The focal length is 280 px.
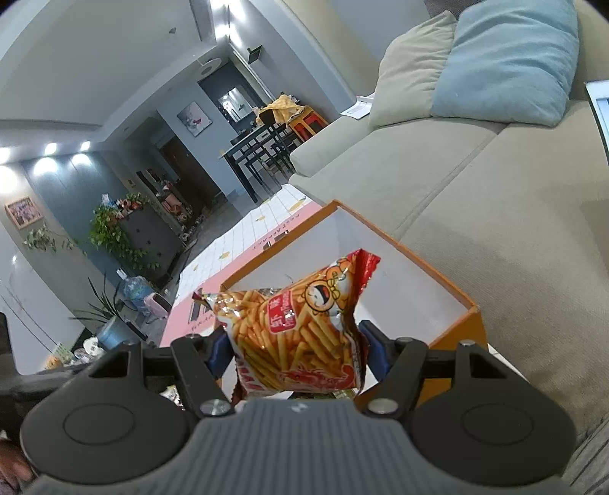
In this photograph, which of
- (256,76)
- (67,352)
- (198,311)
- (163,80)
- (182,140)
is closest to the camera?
(198,311)

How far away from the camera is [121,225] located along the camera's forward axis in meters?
2.73

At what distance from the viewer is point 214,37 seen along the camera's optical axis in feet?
10.02

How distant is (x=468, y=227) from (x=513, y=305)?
5.86 inches

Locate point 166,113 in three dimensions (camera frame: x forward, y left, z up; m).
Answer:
(4.170, 2.375, 2.554)

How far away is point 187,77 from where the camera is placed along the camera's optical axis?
3668mm

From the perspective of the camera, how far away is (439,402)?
0.06 m

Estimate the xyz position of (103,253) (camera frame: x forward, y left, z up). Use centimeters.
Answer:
(246.4, 205.6, 5.5)

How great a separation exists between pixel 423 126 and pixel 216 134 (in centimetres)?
457.6

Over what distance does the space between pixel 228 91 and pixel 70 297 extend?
4.28 m

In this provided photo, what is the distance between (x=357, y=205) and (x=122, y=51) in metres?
3.42

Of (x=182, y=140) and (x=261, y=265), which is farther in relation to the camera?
(x=182, y=140)

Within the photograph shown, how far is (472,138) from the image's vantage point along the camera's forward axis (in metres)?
0.49

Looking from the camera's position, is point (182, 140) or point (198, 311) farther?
point (182, 140)

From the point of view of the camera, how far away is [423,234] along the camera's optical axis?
1.283 ft

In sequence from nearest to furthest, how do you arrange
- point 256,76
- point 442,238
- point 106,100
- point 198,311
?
point 442,238 < point 198,311 < point 106,100 < point 256,76

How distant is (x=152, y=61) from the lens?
9.119 ft

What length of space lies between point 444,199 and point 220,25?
161.20 inches

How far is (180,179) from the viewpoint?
5.22 meters

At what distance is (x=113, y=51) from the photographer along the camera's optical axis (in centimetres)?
198.1

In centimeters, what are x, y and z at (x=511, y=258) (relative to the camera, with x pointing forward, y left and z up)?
(25.1, -23.0, 0.0)

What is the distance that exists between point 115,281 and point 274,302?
2.96 m

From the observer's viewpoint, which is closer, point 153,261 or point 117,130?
point 153,261
